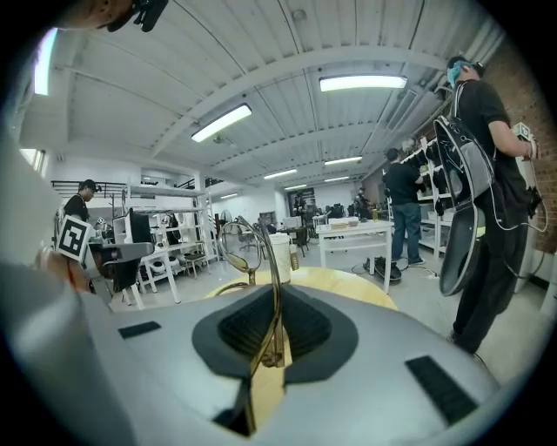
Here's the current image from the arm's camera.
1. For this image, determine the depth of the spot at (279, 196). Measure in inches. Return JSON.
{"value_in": 186.8}
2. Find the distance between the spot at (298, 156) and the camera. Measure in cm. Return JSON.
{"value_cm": 400.2}
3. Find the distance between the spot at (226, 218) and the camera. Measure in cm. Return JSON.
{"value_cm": 384.8}
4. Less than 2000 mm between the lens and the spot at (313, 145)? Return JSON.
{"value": false}
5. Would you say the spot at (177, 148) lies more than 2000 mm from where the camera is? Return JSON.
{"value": true}
